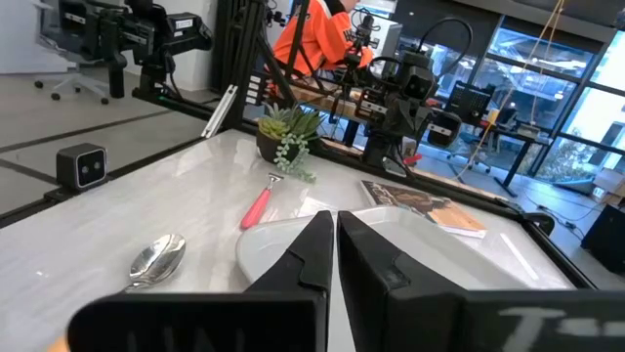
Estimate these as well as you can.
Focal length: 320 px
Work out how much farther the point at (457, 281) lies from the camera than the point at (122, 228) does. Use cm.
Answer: 9.1 cm
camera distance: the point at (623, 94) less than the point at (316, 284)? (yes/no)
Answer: no
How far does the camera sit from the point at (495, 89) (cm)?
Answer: 437.8 cm
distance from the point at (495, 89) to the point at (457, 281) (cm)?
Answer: 479.4 cm
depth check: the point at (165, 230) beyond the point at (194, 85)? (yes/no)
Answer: no
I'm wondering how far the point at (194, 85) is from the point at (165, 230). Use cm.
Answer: 405.7 cm
